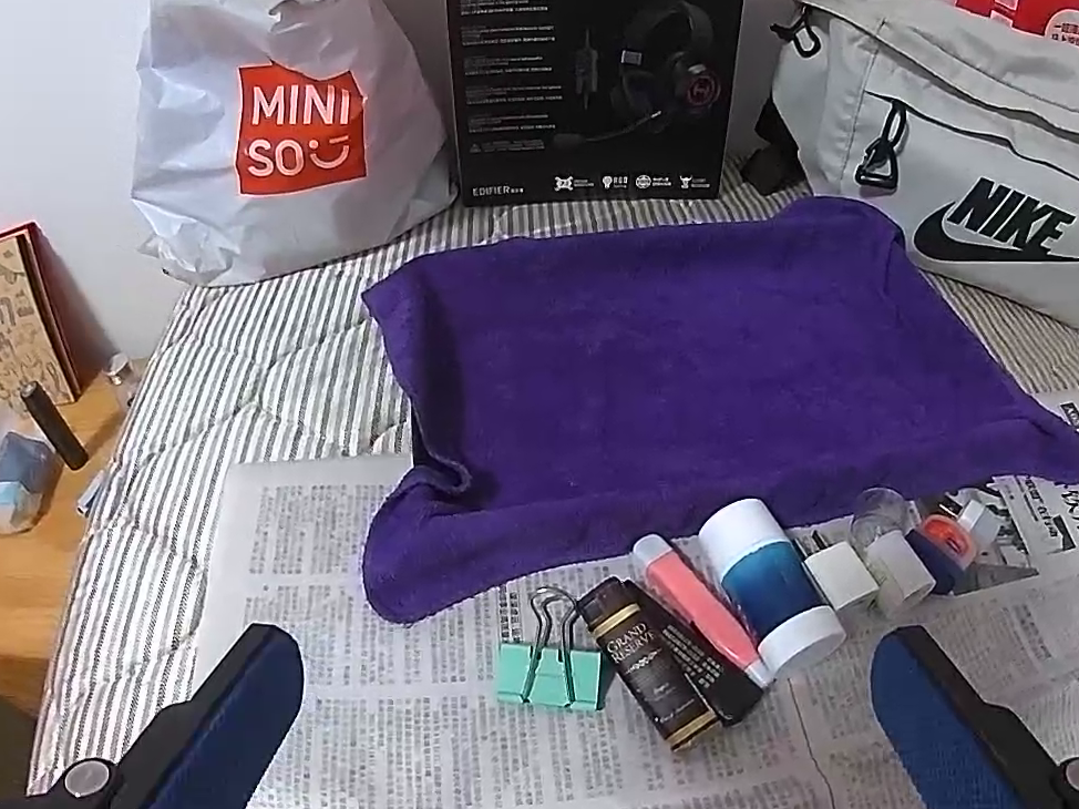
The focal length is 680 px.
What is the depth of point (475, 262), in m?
0.415
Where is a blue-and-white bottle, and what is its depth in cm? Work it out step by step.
Position in the image: (772, 582)
Edges: (731, 604), (803, 563)
Apparent size = sqrt((803 - 731)^2 + (604 - 563)^2) = 83 px
Real size: about 3.5 cm
Distance from the camera = focal length * real size / apparent size = 680 * 3.5 / 83 = 28.7 cm
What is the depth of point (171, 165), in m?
0.377
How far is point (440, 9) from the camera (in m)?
0.422
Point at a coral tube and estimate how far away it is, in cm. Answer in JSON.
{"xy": [695, 604], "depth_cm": 28.8}
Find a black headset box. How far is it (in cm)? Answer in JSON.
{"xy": [595, 55], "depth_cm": 43.1}
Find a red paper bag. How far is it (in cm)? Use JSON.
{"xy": [1071, 0], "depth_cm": 37.8}
